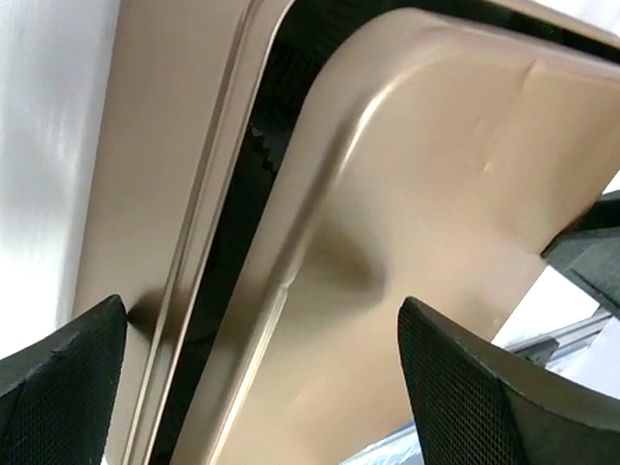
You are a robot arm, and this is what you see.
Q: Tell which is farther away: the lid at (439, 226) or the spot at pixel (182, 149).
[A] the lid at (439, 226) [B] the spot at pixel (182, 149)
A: A
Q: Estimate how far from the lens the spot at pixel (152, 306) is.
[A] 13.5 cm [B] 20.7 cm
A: A
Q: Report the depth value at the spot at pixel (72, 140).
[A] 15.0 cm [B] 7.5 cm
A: A
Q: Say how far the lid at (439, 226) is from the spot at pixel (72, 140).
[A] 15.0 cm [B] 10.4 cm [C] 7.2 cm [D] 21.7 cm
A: B
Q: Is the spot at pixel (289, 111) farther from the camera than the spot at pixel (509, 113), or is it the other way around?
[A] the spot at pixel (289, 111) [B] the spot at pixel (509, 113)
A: B
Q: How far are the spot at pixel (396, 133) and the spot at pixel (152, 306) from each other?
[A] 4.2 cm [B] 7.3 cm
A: B
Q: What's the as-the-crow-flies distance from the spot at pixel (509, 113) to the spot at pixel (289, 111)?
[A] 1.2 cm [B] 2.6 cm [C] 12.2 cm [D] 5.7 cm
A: D
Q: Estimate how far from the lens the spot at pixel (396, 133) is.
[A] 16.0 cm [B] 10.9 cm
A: B
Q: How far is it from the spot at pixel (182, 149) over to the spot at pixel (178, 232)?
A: 1.9 cm
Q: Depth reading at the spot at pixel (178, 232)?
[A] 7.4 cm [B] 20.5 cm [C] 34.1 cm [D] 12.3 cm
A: D
